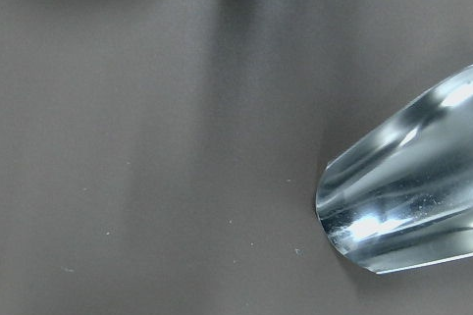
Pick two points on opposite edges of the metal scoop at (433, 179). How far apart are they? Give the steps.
Actual size ≈ 9.5 cm
Endpoints: (416, 99), (450, 259)
Apparent size = √((450 − 416)² + (259 − 99)²) = 164 px
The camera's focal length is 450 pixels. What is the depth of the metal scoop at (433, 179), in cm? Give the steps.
Depth = focal length × actual size / apparent size = 450 × 9.5 / 164 = 26.1 cm
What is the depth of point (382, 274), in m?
0.277
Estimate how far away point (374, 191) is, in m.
0.267
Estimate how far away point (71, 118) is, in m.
0.280
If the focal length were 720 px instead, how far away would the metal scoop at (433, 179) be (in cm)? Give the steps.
Depth = focal length × actual size / apparent size = 720 × 9.5 / 164 = 41.7 cm
